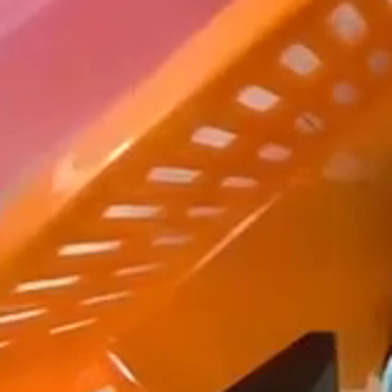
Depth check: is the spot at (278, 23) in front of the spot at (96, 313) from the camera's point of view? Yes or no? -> yes
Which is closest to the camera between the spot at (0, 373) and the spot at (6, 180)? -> the spot at (0, 373)
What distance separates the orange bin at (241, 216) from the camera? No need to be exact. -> 14 cm
